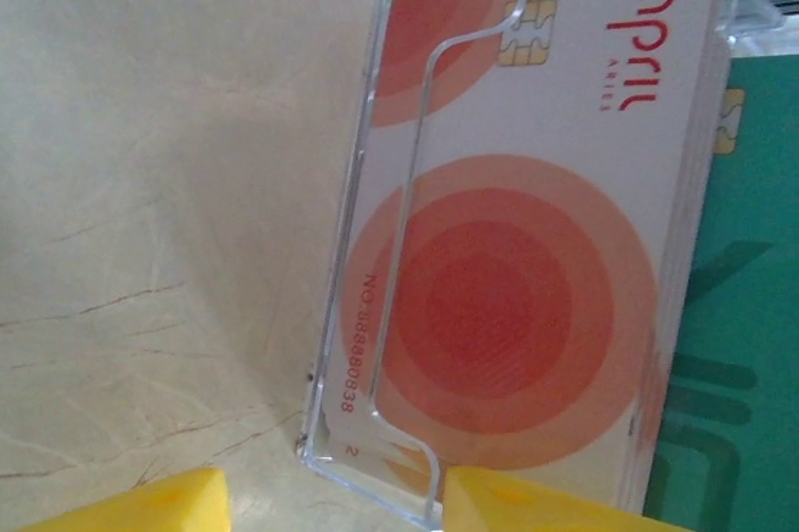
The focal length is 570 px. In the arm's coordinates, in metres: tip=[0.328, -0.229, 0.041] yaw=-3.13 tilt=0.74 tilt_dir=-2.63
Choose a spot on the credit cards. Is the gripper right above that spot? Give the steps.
Credit cards: at (512, 298)
Where the gripper would land: (263, 454)
Offset right in the picture ≈ 0.025 m
Offset up in the picture ≈ 0.032 m
Picture right, in the arm's axes = (cos(yaw), sin(yaw)) = (cos(-3.13), sin(-3.13)) = (-1.000, -0.012)
Picture up, in the arm's axes = (-sin(yaw), cos(yaw)) = (0.012, -1.000)
Move = offset right * picture right + offset up * picture up = 0.025 * (-1.000, -0.012) + 0.032 * (0.012, -1.000) = (-0.025, -0.032) m
New position = tip + move = (0.328, -0.229) + (-0.025, -0.032) = (0.303, -0.261) m
Length of the move = sqrt((-0.025)^2 + (-0.032)^2) = 0.041 m
Lined up (within 0.02 m)? 0.041 >= 0.02, so no
